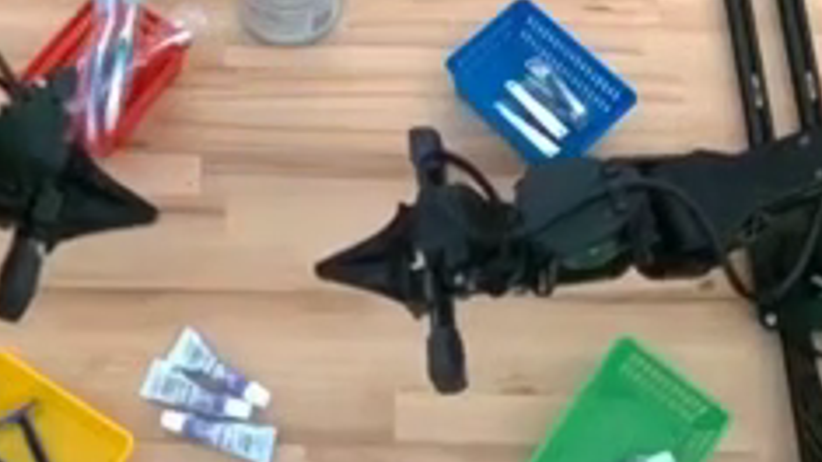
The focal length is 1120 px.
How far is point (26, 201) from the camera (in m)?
0.73
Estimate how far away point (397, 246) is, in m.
0.78
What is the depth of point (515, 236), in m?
0.75
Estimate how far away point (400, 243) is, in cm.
78.0
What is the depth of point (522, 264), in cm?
74.6
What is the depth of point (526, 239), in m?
0.75
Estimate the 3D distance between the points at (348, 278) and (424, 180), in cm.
9.0
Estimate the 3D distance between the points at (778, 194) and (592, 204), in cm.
13.2
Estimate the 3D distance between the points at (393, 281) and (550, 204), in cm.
13.8
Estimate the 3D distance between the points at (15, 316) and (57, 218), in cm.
6.9
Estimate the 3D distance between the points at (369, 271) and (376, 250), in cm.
1.6
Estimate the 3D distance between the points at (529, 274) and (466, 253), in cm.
7.3
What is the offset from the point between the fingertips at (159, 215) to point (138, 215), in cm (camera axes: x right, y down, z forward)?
-1.3, -0.2, -1.5
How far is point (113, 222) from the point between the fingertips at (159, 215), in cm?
3.4
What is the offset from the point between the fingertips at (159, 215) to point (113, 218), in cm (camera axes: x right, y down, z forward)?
-2.9, 0.0, -2.3
